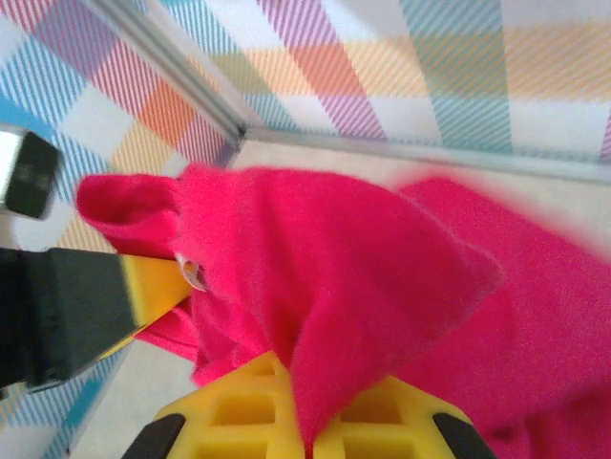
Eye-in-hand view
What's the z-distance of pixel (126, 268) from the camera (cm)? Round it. Close to 18 centimetres.
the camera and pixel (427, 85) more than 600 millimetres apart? no
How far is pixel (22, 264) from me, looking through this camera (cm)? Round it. It's 18 centimetres away.
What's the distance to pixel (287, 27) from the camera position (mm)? Depth: 450 millimetres.
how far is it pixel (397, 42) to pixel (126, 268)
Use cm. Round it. Roughly 36 centimetres.
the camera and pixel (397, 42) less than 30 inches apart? yes
